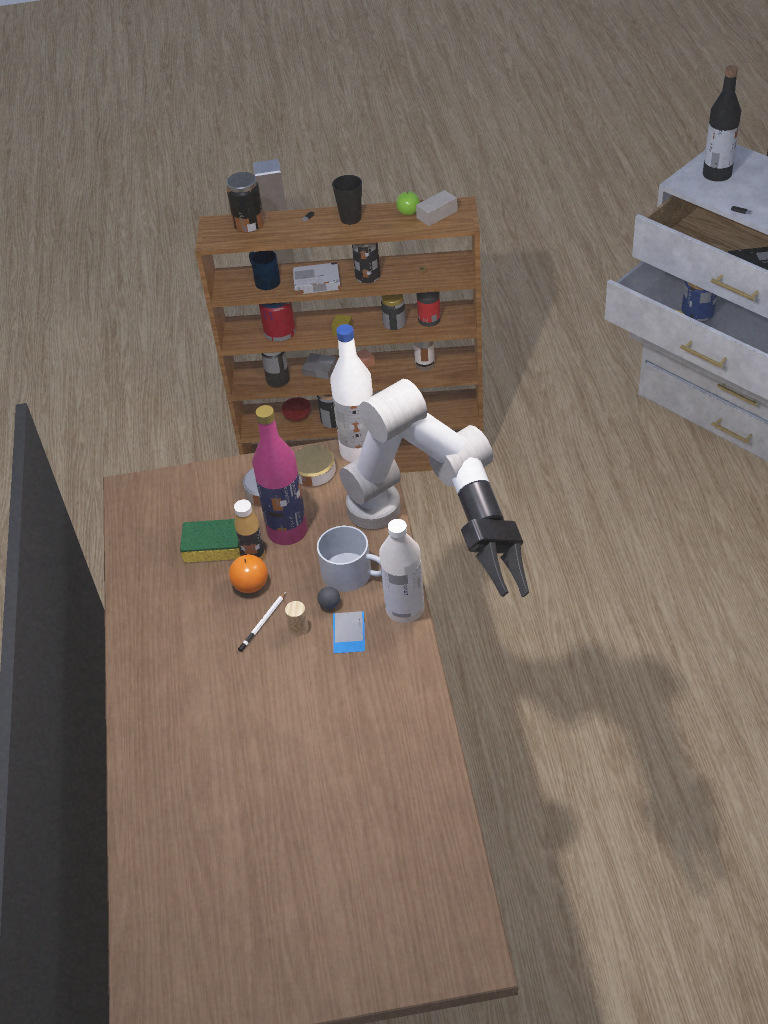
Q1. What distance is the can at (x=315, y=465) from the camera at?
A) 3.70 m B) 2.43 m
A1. B

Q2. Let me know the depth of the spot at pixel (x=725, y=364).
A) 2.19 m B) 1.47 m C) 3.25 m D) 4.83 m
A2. C

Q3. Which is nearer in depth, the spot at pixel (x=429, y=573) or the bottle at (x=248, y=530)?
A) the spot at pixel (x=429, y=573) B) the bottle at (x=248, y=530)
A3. B

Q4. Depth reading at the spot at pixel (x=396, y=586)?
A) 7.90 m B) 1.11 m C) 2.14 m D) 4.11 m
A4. C

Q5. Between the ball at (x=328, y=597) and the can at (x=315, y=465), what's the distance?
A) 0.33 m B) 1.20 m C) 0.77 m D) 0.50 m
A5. A

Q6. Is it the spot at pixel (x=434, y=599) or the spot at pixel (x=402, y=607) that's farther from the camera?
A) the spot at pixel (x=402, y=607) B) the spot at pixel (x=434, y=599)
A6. B

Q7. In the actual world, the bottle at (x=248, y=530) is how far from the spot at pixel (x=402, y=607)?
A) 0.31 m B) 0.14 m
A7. A

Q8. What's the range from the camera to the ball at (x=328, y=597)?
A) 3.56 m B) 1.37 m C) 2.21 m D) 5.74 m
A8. C

